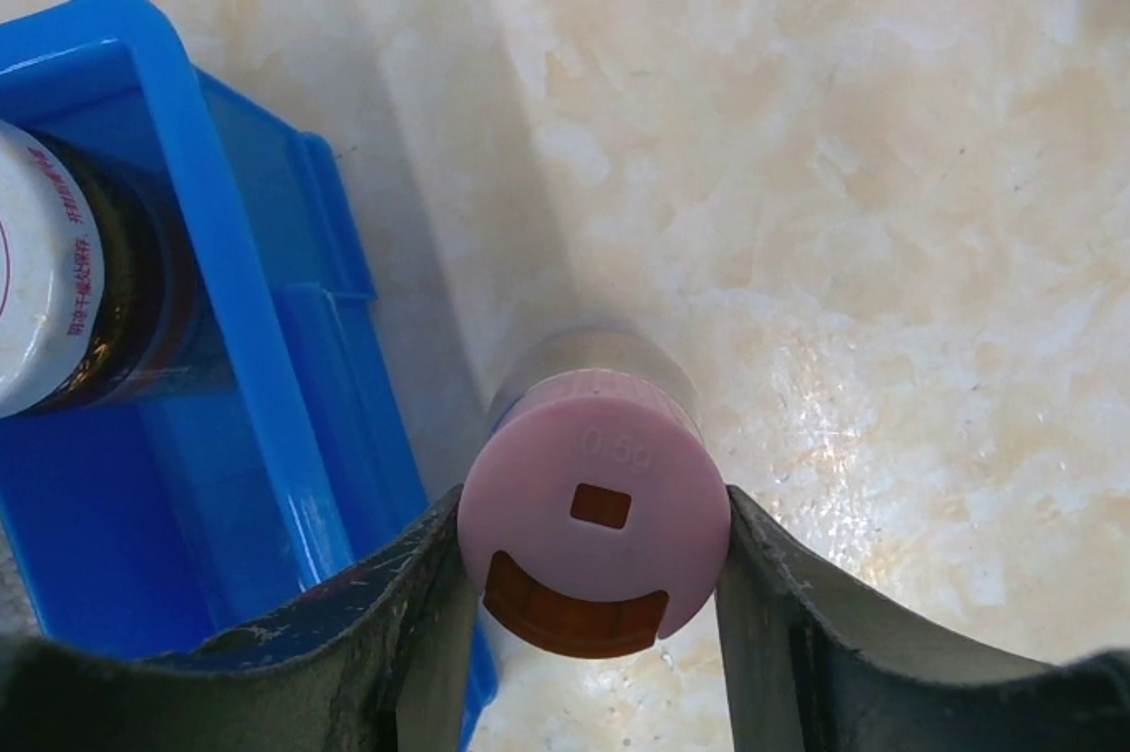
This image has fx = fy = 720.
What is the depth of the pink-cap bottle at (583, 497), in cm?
11.8
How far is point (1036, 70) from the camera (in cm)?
21.4
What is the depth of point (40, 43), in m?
0.140
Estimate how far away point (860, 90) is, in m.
0.217
